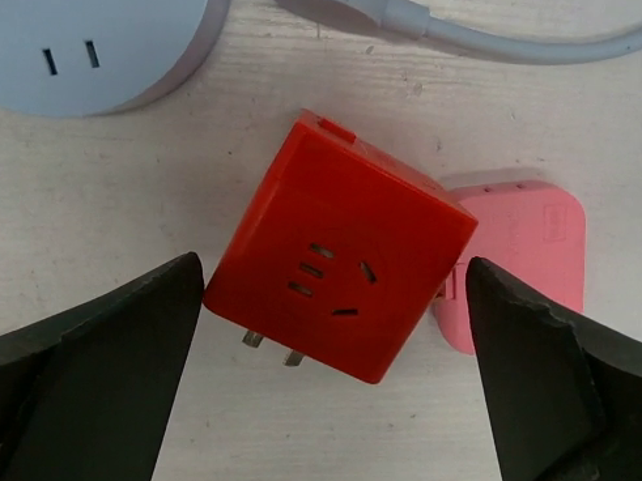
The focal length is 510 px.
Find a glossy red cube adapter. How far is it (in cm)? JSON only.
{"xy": [347, 243], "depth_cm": 14.0}
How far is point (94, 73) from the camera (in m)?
0.152
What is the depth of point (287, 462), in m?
0.227
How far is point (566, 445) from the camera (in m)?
0.082
